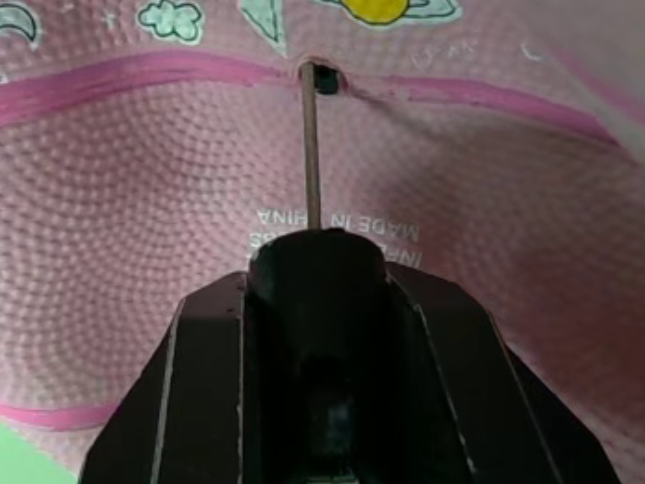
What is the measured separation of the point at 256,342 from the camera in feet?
0.26

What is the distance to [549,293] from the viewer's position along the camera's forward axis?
0.10 metres

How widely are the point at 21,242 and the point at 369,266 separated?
0.06 metres

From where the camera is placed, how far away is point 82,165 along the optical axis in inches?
4.48

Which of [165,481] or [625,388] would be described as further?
[625,388]

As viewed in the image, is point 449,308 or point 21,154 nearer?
point 449,308

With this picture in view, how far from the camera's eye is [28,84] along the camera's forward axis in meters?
0.11

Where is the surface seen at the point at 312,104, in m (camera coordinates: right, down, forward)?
(-0.002, -0.021, 0.114)

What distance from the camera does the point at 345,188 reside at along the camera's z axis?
0.12m

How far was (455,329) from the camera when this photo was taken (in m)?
0.08

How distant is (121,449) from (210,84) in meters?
0.07

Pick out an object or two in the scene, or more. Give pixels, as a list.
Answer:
- needle (308, 151)

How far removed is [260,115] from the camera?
120 millimetres

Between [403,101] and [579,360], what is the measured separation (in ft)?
0.15

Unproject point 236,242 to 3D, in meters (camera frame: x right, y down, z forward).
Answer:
(-0.015, 0.000, 0.124)

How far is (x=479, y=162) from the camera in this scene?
0.11m

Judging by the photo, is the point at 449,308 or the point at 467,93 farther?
the point at 467,93
